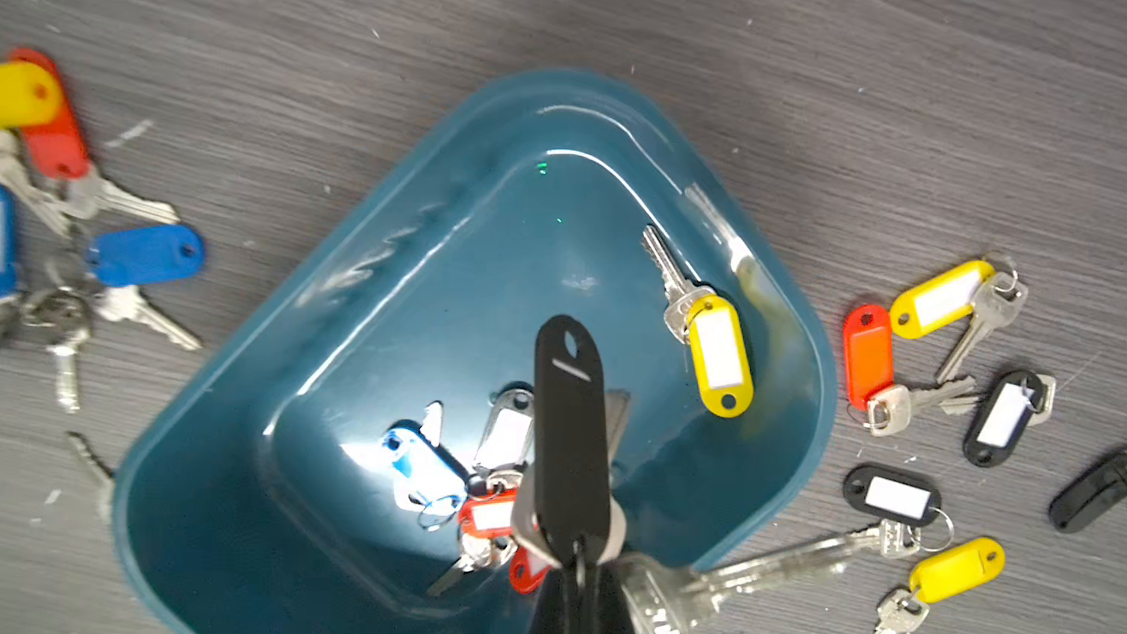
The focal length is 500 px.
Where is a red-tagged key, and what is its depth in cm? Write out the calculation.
Pixel: (868, 323)
Opposite edges: (865, 305), (872, 394)
Size in the image = √((872 − 865)² + (394 − 305)²) = 89 px
True size ≈ 3.9 cm
Depth = focal length × true size ÷ size in the image = 500 × 3.9 ÷ 89 = 21.9 cm
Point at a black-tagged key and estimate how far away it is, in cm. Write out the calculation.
Pixel: (1013, 401)
Opposite edges: (973, 464), (1031, 372)
Size in the image = √((1031 − 973)² + (464 − 372)²) = 109 px
True size ≈ 4.8 cm
Depth = focal length × true size ÷ size in the image = 500 × 4.8 ÷ 109 = 22.0 cm
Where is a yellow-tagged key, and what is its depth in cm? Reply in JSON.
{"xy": [933, 305], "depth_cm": 22.4}
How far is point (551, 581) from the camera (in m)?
0.09
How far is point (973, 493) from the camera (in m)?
0.25
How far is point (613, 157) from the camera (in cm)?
21.0
